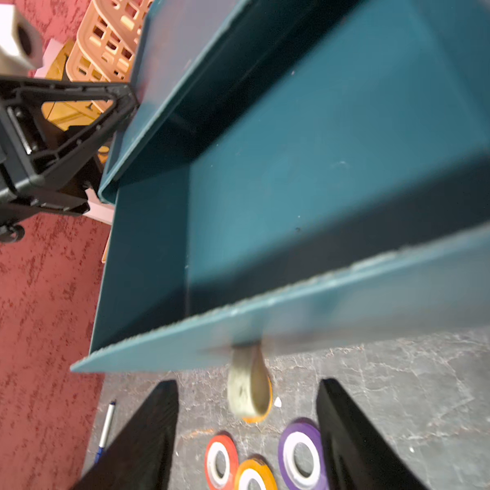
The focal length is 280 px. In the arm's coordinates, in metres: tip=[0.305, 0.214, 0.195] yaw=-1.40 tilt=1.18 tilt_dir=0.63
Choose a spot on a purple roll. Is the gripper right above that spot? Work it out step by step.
Purple roll: pixel (301, 433)
Where the gripper would land: (244, 396)
Offset right in the image ~ -0.108 m (measured parallel to the ground, though from here the point appears right of the landing spot)
Offset up in the image ~ -0.022 m
Image right, in the arm's axes = (cos(yaw), sin(yaw)) = (cos(-1.40), sin(-1.40)) = (0.170, -0.985)
Image up, in the arm's axes = (-sin(yaw), cos(yaw)) = (0.985, 0.170)
Move = offset right * image right + offset up * image up = -0.108 * (0.170, -0.985) + (-0.022) * (0.985, 0.170) = (-0.040, 0.103) m
Goal = tip + move = (0.305, 0.214) + (-0.040, 0.103) = (0.265, 0.317) m
Length of the move = sqrt((-0.040)**2 + 0.103**2) = 0.110 m
Lined up (within 0.02 m)? 0.110 >= 0.02, so no
